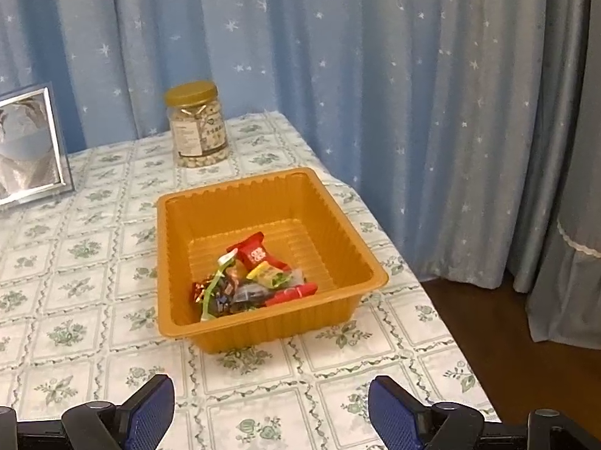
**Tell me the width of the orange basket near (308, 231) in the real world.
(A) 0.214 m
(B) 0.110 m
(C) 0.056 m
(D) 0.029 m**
(A) 0.214 m

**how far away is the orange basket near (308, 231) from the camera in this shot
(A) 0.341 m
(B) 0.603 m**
(B) 0.603 m

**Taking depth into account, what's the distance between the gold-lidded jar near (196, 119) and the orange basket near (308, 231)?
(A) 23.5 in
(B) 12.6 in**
(B) 12.6 in

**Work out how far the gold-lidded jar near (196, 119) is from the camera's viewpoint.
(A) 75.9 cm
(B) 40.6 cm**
(A) 75.9 cm

